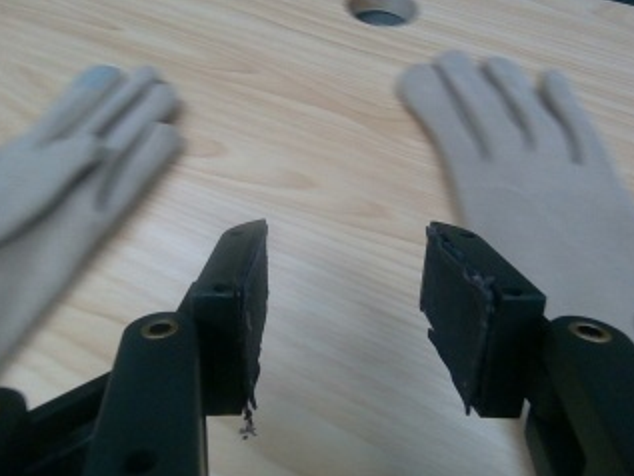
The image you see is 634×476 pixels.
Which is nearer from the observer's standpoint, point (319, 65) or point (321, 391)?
point (321, 391)

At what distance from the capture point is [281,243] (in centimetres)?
19.1

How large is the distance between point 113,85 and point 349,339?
0.579 feet

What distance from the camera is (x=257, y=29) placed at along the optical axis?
0.277 m

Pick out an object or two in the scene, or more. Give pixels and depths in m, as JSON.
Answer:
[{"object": "flat glove", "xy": [541, 169], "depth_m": 0.197}]

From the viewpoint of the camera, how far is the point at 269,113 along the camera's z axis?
235 millimetres

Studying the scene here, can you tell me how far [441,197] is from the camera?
209mm

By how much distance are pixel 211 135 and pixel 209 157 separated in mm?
16

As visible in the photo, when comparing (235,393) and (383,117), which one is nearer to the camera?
(235,393)

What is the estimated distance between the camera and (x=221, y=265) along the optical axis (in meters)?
0.082

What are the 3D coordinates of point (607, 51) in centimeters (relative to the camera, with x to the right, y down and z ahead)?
(18.6, -12.0, 28.3)

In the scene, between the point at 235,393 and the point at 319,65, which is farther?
the point at 319,65

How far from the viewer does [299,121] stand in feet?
0.764

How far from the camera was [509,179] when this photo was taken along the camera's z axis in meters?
0.194

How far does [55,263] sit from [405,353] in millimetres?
147

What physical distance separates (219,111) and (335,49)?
0.288ft

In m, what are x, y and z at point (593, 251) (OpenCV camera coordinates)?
(0.112, 0.005, 0.180)

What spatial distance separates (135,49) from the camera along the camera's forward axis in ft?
0.855
